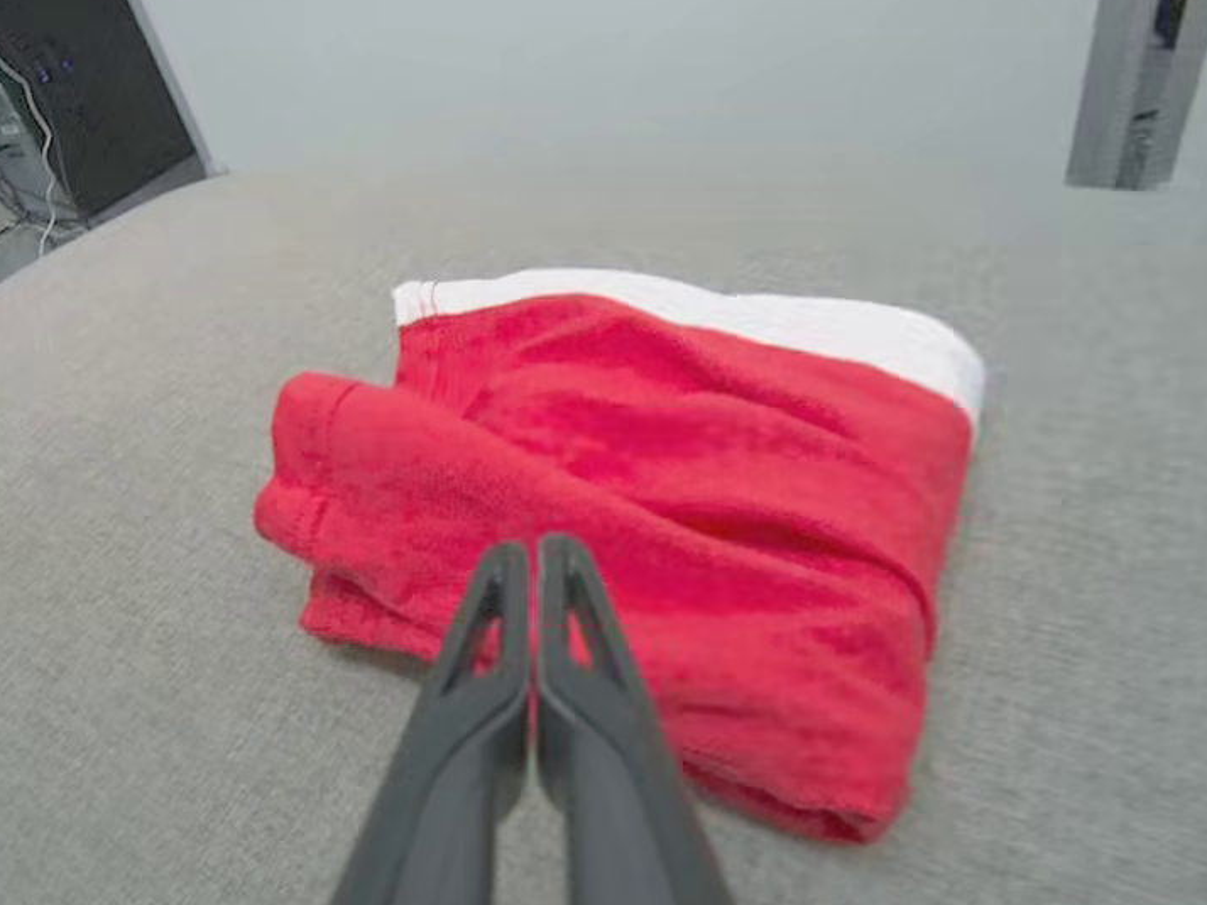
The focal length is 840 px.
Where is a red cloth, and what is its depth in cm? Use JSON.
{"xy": [692, 489], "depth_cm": 19.4}
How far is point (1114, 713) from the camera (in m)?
0.176
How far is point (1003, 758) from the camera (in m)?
0.174
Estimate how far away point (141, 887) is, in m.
0.205
